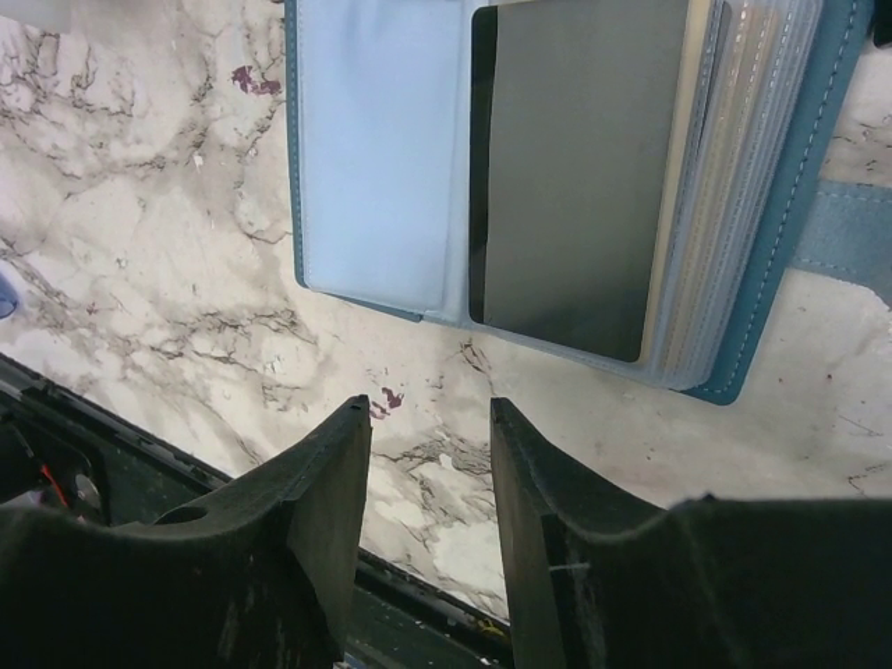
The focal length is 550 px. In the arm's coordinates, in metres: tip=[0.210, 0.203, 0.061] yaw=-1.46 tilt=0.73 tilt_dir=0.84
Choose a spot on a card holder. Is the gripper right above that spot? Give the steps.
Card holder: pixel (382, 103)
Where the gripper would land: (506, 351)
Offset right in the image ≈ -0.032 m
Offset up in the image ≈ 0.080 m
Image right, in the arm's axes = (cos(yaw), sin(yaw)) = (cos(-1.46), sin(-1.46)) = (0.111, -0.994)
Image up, in the arm's axes = (-sin(yaw), cos(yaw)) = (0.994, 0.111)
Move = offset right * image right + offset up * image up = -0.032 * (0.111, -0.994) + 0.080 * (0.994, 0.111) = (0.076, 0.041) m
New position = tip + move = (0.210, 0.203) + (0.076, 0.041) = (0.286, 0.244) m
Length of the move = sqrt(0.076^2 + 0.041^2) = 0.086 m
Lined up (within 0.02 m)? 0.086 >= 0.02, so no
